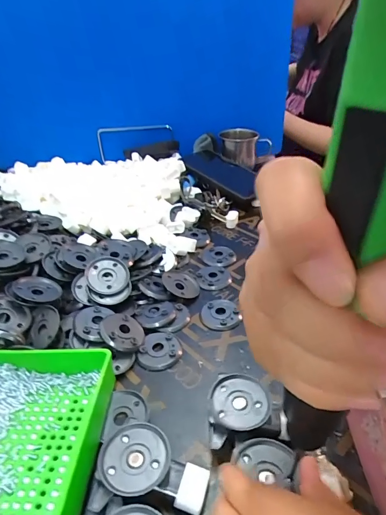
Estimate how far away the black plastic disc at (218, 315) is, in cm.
35.2
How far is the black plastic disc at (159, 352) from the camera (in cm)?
31.6
